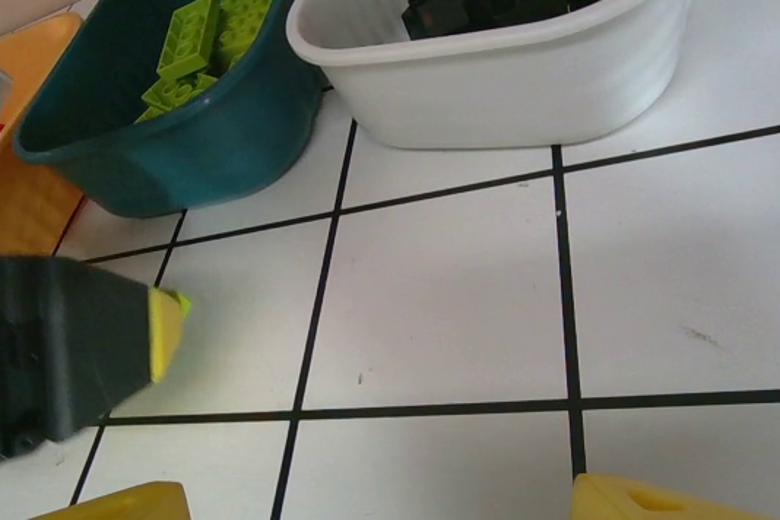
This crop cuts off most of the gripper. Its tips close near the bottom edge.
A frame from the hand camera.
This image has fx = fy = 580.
| the long lime green brick near 193,28 in-plane gripper correction | 11 cm to the left, 6 cm up. |
| the orange-yellow tray near 15,205 L/R of the jaws | Left. |
| end-effector offset to the dark teal tray near 228,142 | 7 cm to the left, 2 cm up, 20 cm forward. |
| depth of the orange-yellow tray near 15,205 | 32 cm. |
